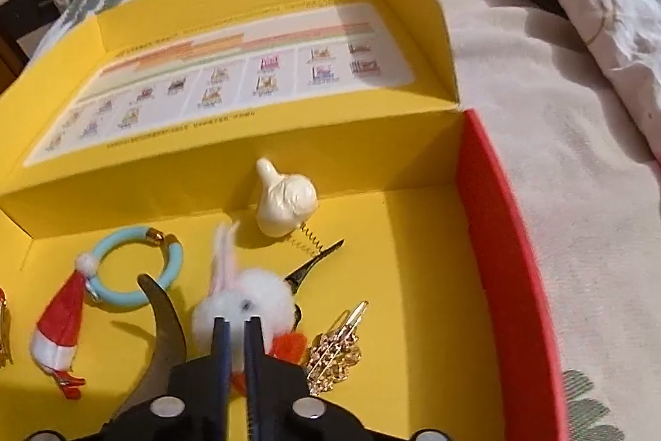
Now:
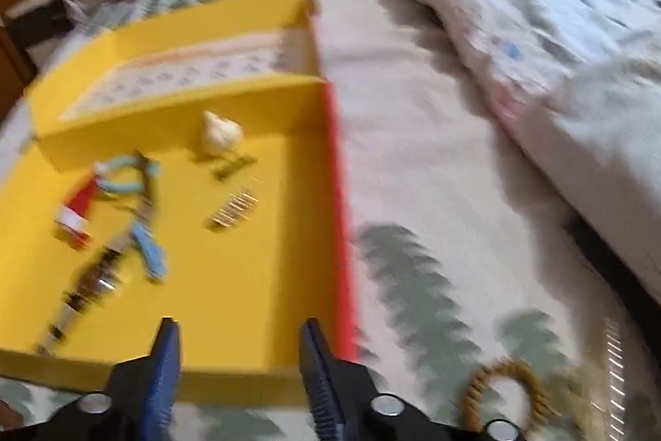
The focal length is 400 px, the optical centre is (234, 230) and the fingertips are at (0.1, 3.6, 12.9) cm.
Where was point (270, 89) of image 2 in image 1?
[368, 120]
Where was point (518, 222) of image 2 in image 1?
out of view
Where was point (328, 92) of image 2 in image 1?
[474, 129]
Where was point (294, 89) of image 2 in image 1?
[412, 121]
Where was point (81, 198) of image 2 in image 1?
[60, 311]
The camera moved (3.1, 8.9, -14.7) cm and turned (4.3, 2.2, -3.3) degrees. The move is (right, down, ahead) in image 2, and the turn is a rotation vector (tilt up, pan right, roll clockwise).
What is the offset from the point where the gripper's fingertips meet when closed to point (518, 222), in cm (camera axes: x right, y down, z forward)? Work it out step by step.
In image 1: out of view, so can't triangulate
Depth by eye ≈ 25.0 cm
Right of the camera ≈ 21.7 cm
Down from the camera ≈ -0.6 cm
Offset = (right, down, depth) - fingertips = (21.7, -0.6, 25.0) - (0.1, 3.6, 12.9) = (21.6, -4.2, 12.1) cm
Would closing now pinch that exact spot? no
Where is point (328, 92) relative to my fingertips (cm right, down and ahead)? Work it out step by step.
In image 1: (474, 129)
Lens distortion: too large to triangulate
Depth by eye ≈ 30.3 cm
Right of the camera ≈ 7.5 cm
Down from the camera ≈ -11.1 cm
Offset = (right, down, depth) - fingertips = (7.5, -11.1, 30.3) - (0.1, 3.6, 12.9) = (7.4, -14.7, 17.4) cm
Would closing now pinch that exact spot? no
